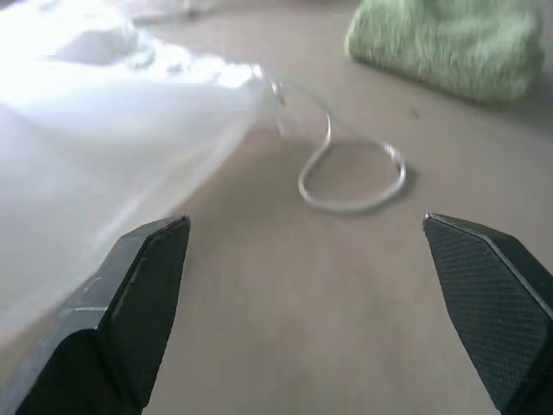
Looking through the camera, pixel 216,188 is about 18.8 cm away.
Looking at pixel 150,377 and pixel 301,277, the one further back is pixel 301,277.
Pixel 140,242 sits 7.3 cm from the camera.
A string stretched from pixel 150,377 to pixel 515,341 would measure 7.4 cm.
